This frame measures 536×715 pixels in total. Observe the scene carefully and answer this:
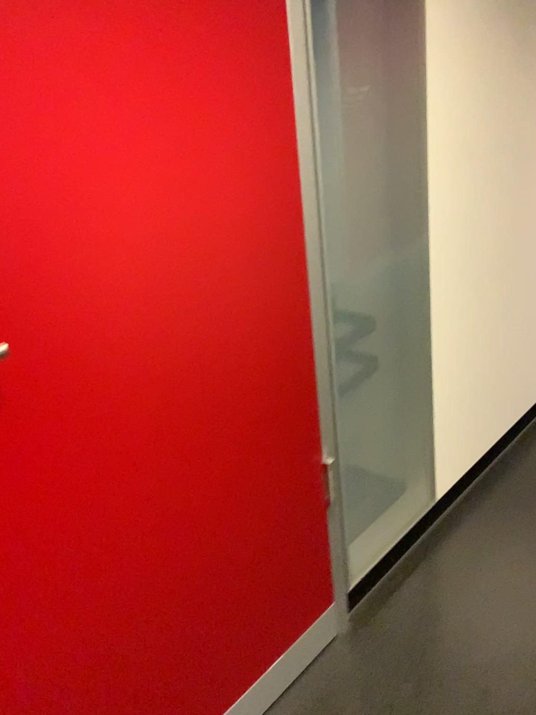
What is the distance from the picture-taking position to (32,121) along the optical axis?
45.2 inches

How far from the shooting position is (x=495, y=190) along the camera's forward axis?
2409 millimetres

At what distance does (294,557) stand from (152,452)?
0.60 metres

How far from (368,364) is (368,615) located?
2.17 ft

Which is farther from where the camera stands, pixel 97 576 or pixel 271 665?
pixel 271 665

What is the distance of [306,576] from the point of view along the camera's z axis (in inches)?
77.2

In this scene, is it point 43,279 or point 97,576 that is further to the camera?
point 97,576

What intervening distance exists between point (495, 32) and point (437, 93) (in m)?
0.38

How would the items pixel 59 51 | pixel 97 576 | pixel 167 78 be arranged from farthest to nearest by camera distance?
pixel 97 576, pixel 167 78, pixel 59 51

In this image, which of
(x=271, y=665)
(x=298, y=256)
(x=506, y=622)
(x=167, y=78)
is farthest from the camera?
(x=506, y=622)

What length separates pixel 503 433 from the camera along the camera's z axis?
9.25 ft

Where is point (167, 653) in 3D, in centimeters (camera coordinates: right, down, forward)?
(-19, 56, 160)

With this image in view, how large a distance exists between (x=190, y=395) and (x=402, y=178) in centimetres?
87

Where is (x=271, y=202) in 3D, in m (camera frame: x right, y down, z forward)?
(0.01, -0.31, 1.61)

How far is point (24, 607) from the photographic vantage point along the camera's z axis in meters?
1.31

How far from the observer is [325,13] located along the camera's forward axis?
5.42ft

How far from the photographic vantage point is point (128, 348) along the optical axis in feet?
4.49

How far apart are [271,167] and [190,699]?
108 cm

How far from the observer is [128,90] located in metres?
1.27

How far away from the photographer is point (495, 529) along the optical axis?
243 centimetres

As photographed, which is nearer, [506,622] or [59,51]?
[59,51]

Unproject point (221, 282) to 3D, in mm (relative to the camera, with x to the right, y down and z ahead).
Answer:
(-86, -139, 1522)

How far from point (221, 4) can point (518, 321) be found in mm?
1691
